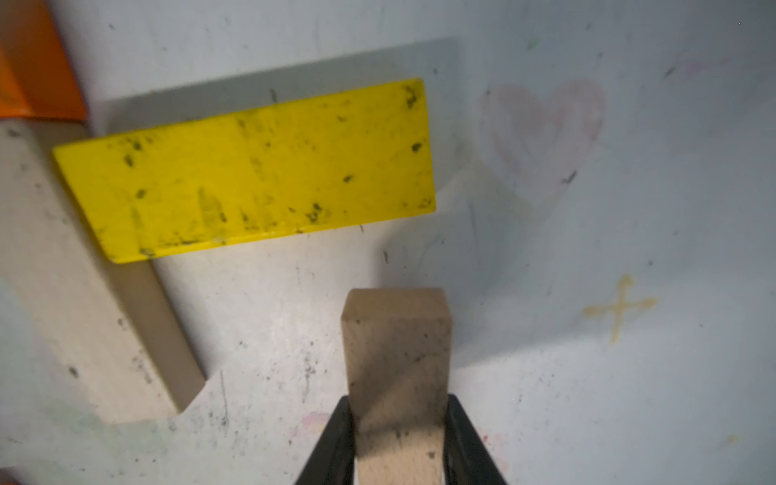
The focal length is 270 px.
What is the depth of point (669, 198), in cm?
8.5
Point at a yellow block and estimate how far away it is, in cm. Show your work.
Location: (324, 162)
Endpoints: (79, 203), (429, 144)
Size in the image = sqrt((429 - 79)**2 + (203 - 144)**2) = 355 px
Physical size ~ 9.0 cm
Depth = focal length * physical size / size in the image = 270 * 9.0 / 355 = 6.8 cm
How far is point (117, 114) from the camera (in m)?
0.07
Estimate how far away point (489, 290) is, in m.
0.10
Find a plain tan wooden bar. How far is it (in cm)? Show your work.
Location: (405, 325)
Endpoints: (348, 386), (447, 386)
Size in the image = 447 - 348 = 99 px
Physical size ~ 2.7 cm
Depth = focal length * physical size / size in the image = 270 * 2.7 / 99 = 7.4 cm
